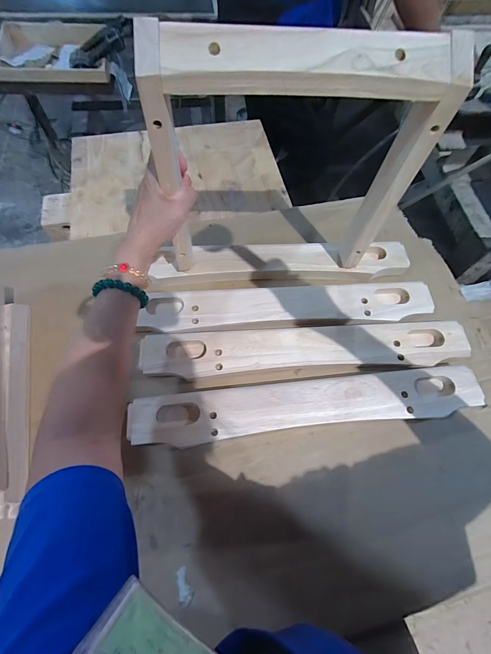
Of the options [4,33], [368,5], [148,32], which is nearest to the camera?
[148,32]

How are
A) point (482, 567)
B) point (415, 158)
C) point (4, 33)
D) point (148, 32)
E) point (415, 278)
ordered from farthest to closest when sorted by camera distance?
point (4, 33) > point (415, 278) > point (482, 567) > point (415, 158) > point (148, 32)

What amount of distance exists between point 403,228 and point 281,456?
19.00 inches

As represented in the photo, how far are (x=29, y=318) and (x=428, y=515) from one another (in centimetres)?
64.2

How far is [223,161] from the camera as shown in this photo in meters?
0.724

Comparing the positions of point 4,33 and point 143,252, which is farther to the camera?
point 4,33

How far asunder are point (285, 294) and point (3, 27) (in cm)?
147.7

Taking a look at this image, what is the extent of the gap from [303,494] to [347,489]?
6.1 centimetres

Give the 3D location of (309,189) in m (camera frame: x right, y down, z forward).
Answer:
(0.261, -0.565, 1.291)

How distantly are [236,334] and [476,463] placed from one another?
0.373 m

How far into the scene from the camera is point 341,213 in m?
0.597

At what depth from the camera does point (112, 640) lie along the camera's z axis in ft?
0.540

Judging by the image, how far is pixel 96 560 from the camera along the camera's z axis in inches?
7.56

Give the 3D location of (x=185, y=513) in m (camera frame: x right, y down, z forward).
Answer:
(-0.077, 0.238, 0.395)

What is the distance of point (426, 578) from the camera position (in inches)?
14.85

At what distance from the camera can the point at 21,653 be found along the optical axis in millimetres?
148

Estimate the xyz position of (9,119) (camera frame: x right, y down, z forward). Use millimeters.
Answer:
(-1510, -1327, 1991)

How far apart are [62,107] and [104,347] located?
221.1cm

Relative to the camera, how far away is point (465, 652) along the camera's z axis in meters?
0.346

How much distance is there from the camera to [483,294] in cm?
67.7

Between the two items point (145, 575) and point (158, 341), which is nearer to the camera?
point (145, 575)

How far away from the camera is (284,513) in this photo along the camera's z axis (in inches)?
15.39
